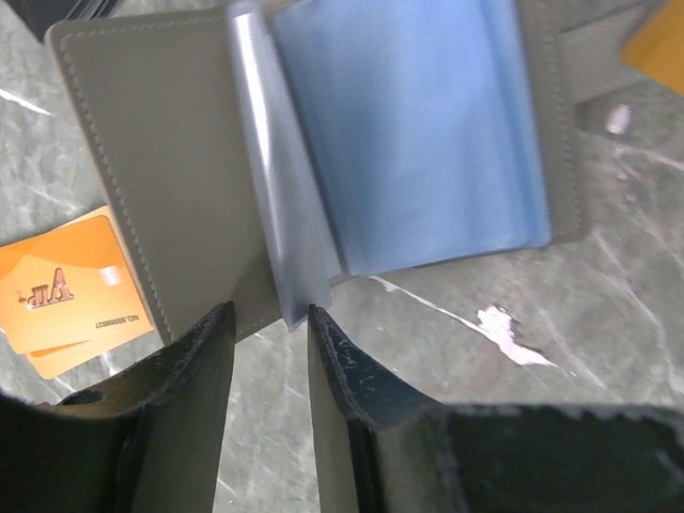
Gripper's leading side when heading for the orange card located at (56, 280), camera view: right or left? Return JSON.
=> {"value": "left"}
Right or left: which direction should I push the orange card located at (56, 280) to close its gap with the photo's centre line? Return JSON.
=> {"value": "right"}
